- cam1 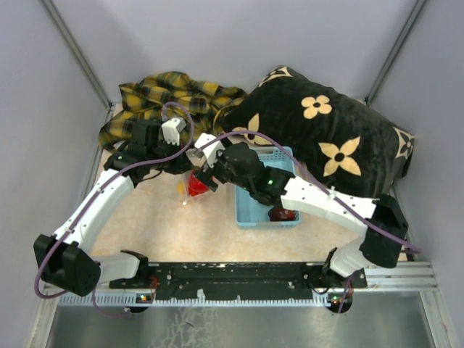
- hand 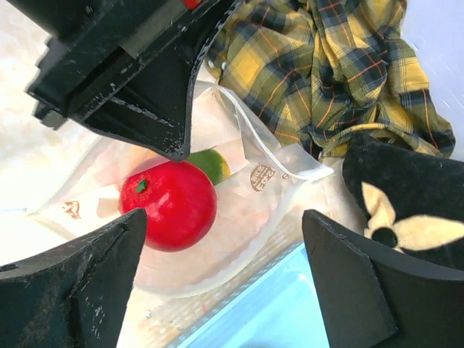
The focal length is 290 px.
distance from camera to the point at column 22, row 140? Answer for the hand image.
0.357 m
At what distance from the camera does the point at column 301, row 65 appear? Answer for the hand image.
0.466 m
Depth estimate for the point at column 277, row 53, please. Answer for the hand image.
0.441 m
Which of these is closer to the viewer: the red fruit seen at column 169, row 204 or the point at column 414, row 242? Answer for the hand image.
the red fruit seen at column 169, row 204
